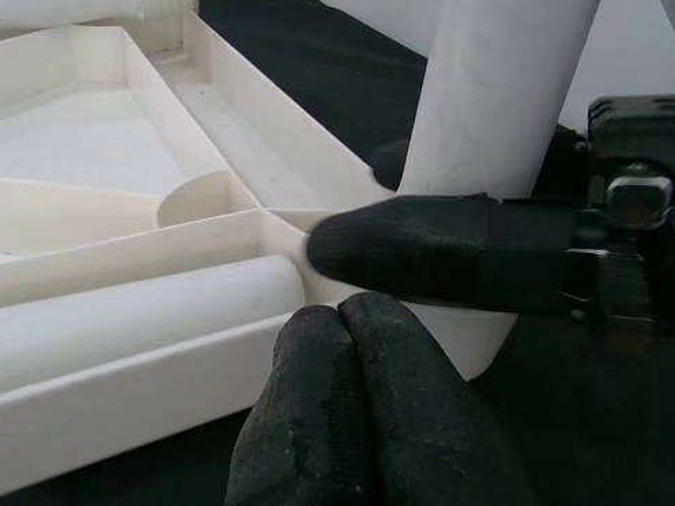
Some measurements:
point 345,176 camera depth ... 24 centimeters.
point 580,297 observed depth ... 12 centimeters.
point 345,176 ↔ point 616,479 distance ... 15 centimeters.
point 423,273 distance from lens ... 13 centimeters.
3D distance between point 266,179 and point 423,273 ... 16 centimeters.
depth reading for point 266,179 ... 27 centimeters.
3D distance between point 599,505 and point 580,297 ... 9 centimeters.
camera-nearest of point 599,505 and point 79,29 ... Point 599,505.
